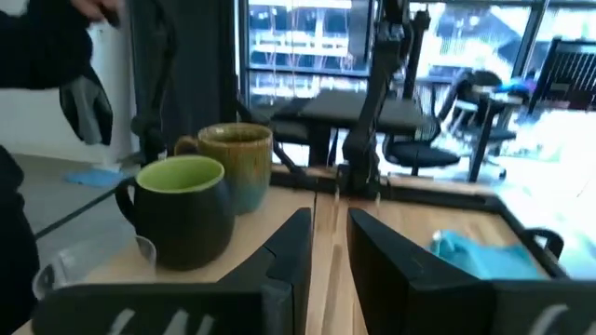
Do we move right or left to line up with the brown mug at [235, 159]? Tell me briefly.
left

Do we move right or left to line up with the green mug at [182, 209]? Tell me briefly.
left

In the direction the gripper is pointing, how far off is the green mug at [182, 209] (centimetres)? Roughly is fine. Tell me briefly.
About 15 cm along the axis.

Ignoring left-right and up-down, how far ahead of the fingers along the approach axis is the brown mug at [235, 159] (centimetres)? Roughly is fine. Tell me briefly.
26 cm or so.

